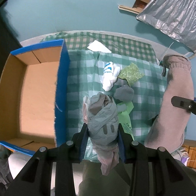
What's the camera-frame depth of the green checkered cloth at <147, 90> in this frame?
About 12.8 in.
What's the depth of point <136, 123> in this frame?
About 11.6 in.
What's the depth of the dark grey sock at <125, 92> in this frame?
About 10.7 in.
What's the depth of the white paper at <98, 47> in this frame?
About 27.9 in.
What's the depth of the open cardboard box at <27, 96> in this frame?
About 10.6 in.
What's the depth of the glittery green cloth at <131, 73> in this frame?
About 12.2 in.
